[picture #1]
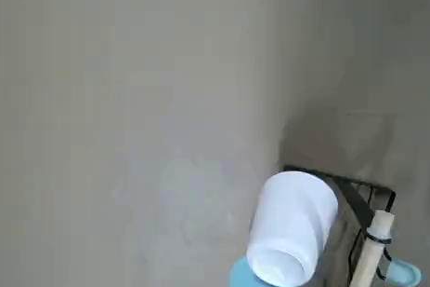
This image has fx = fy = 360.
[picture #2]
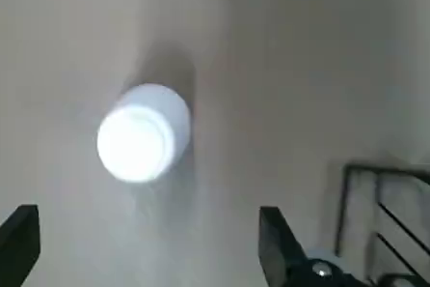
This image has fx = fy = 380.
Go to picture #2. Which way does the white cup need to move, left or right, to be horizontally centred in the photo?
right
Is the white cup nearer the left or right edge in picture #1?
right
